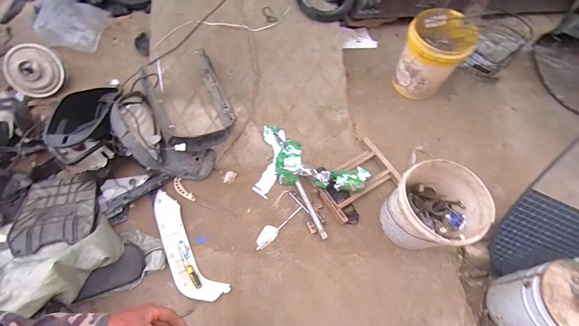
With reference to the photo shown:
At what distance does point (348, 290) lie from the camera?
1.201 metres

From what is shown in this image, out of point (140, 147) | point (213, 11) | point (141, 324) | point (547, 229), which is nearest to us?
point (141, 324)

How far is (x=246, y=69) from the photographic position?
1.532 m

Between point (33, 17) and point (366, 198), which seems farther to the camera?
point (33, 17)

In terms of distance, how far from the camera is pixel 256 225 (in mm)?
1282

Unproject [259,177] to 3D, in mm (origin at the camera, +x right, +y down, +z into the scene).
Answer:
(-148, 73, 1383)

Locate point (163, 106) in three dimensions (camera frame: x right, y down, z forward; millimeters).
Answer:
(-624, -281, 1376)

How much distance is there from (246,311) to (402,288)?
2.222 feet

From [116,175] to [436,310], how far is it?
60.80 inches

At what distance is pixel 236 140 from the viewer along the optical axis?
1.432m

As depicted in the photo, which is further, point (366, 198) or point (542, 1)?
point (542, 1)

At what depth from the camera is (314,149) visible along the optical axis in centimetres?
145.5

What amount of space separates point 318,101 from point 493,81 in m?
1.037

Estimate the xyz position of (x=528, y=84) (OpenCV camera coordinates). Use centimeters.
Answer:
(141.8, -46.6, 165.3)

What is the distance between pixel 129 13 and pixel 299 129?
121.2 centimetres

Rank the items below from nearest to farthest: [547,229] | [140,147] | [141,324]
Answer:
[141,324], [140,147], [547,229]

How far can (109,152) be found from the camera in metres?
1.252

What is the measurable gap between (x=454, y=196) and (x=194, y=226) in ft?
3.663

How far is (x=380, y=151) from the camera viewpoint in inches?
57.72

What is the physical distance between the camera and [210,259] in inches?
47.78

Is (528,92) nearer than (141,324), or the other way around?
(141,324)

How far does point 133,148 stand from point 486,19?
2001 millimetres

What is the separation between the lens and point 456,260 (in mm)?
1280
